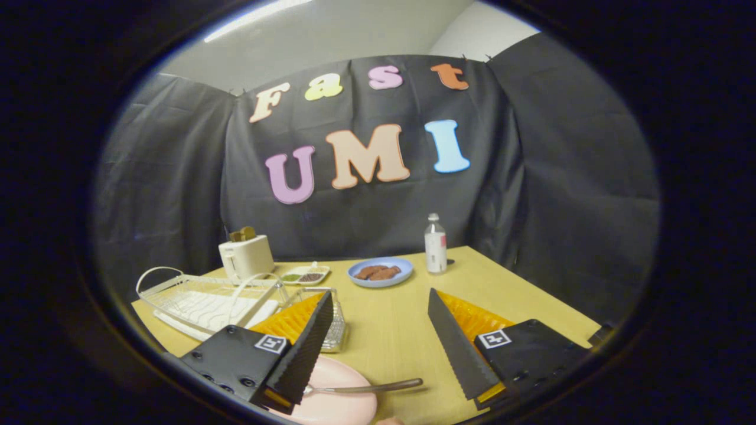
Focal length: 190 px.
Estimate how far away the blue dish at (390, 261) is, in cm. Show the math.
Real size ≈ 19.3 cm
Edge pixels: (348, 275), (412, 269)
Apparent size = √((412 - 348)² + (275 - 269)²) = 64 px
Depth = focal length · real size / apparent size = 190 · 19.3 / 64 = 57.3 cm
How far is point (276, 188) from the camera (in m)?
0.904
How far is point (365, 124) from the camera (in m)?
0.838
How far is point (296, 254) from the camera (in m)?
0.938
